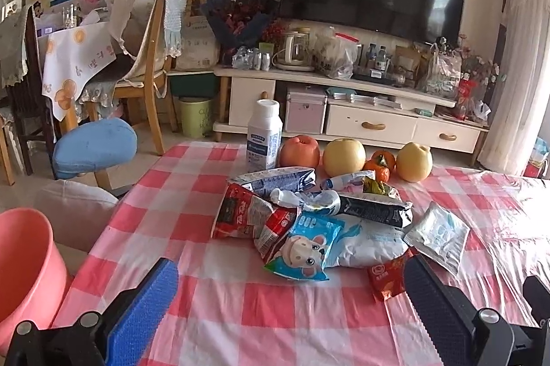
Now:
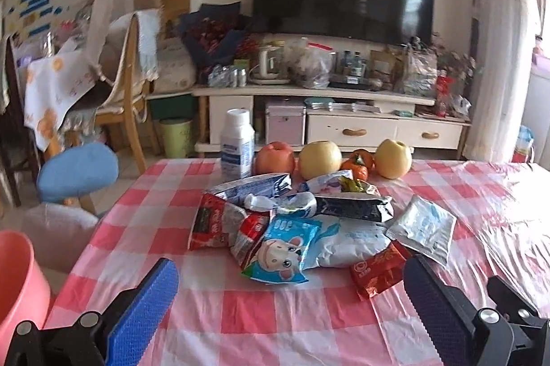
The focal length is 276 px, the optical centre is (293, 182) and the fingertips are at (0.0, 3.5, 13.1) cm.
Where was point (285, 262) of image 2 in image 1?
[308, 260]
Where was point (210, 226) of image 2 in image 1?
[235, 217]
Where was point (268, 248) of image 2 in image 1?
[293, 245]
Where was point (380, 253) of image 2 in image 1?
[398, 258]
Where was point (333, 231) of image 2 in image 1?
[354, 232]
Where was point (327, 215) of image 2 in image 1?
[349, 215]
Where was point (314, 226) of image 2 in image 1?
[337, 225]
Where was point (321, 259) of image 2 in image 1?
[342, 259]
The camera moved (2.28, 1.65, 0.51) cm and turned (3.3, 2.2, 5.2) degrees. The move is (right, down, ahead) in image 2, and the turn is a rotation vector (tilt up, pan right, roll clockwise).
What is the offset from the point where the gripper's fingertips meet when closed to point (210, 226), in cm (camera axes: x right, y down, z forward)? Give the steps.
In image 1: (235, 217)
Lens distortion: too large to triangulate
Depth by eye ≈ 33.6 cm
Right of the camera ≈ -10.4 cm
Down from the camera ≈ 5.6 cm
Offset = (right, down, depth) - fingertips = (-10.4, 5.6, 33.6) - (0.0, 3.5, 13.1) = (-10.4, 2.1, 20.5) cm
Between the fingers? no
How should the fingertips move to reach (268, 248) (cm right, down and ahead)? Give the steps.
In image 1: (293, 245)
Lens distortion: small
Corrected for the turn = (293, 245) rotated by (-3.3, -2.2, -5.2) degrees = (289, 262)
Shift in x = 289 - 268 = 21 px
Pixels from centre = 289 - 293 = -4 px
Depth = (focal length × move right - pixels from centre × move ahead) / shift = (276 × 2.28 - (-4) × 0.51) / 21 = (629.28 - (-2.04)) / 21 = 631.32 / 21 = 30.1 cm
Right of the camera ≈ -2.7 cm
Down from the camera ≈ 7.4 cm
Offset = (right, down, depth) - fingertips = (-2.7, 7.4, 30.1) - (0.0, 3.5, 13.1) = (-2.7, 3.9, 17.0) cm
Between the fingers? no
